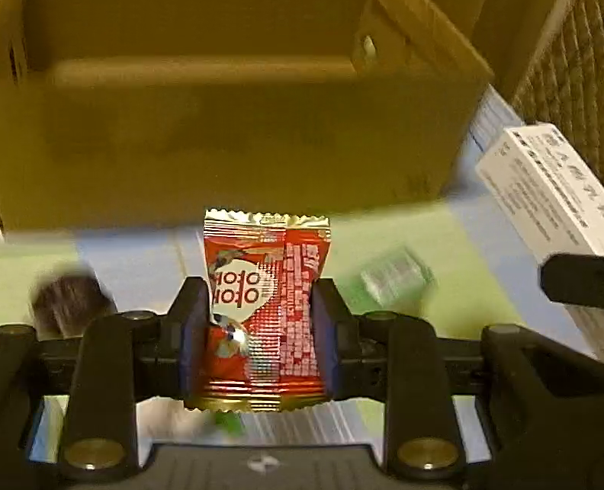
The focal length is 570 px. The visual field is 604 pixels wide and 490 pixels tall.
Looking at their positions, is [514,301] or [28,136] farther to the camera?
[514,301]

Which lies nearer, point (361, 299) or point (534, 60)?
point (361, 299)

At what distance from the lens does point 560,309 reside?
0.411 m

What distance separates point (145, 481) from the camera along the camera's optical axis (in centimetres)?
6.0

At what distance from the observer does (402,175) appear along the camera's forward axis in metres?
0.416

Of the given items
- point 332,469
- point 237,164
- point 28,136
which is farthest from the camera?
point 237,164

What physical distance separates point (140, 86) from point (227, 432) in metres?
0.196

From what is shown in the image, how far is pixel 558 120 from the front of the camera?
96.3cm

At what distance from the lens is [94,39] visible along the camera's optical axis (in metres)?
0.471

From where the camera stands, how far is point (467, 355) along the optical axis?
10.1 centimetres

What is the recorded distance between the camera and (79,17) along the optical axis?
44.8cm

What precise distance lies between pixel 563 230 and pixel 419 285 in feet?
0.439

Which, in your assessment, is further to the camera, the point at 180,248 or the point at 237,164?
the point at 180,248

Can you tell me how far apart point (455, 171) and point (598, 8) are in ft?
1.964

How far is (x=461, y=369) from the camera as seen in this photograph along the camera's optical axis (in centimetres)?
10.0

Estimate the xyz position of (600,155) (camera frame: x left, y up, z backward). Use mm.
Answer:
(-526, 137, -894)

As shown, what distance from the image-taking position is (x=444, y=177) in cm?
43.6

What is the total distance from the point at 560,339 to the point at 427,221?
143 millimetres

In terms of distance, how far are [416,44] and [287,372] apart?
0.370 metres

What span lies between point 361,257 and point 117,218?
0.174 m

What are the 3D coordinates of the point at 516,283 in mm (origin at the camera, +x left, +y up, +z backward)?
(-167, -34, -422)

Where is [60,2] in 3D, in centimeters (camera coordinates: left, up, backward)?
(21.0, 20.6, -43.0)

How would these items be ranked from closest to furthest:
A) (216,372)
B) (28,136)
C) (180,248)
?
(216,372) → (28,136) → (180,248)
